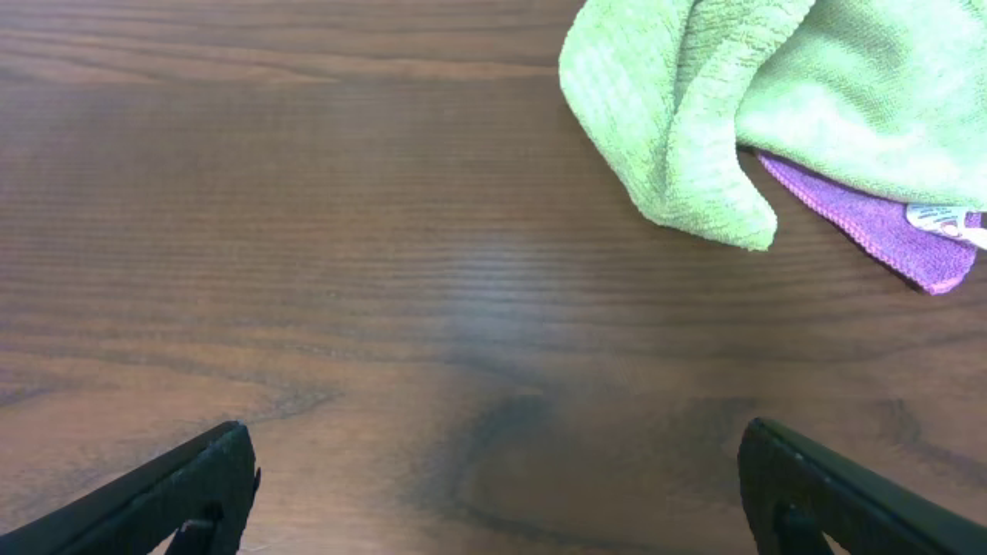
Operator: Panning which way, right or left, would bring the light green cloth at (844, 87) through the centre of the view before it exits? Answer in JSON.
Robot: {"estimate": "right"}
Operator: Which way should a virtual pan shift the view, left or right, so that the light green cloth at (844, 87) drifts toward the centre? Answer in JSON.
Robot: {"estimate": "right"}
